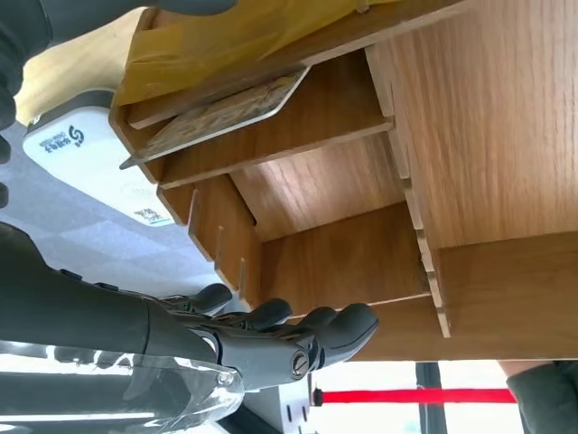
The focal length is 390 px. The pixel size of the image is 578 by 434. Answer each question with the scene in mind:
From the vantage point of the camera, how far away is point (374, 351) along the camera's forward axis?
0.227 meters

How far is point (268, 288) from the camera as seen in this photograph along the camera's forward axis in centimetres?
23.7

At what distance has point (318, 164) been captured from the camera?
0.684ft

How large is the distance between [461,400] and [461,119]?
1.392 m

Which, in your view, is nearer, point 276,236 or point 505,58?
point 505,58

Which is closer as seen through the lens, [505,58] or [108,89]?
[505,58]

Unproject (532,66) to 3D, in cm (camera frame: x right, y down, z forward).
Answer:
(9.9, -6.1, 16.4)

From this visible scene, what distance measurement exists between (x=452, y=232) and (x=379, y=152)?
70mm

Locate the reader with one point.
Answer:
[72, 149]

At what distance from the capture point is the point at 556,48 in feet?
0.518

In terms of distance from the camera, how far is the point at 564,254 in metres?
0.210

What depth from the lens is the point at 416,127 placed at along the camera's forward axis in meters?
0.189

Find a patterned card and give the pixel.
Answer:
(223, 108)

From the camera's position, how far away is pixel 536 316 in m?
0.202

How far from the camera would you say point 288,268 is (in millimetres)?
236

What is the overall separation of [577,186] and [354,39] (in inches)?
5.77

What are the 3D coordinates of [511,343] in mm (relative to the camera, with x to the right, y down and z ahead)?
(112, 64, 200)

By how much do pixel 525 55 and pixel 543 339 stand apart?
5.26 inches

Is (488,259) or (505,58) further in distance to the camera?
(488,259)
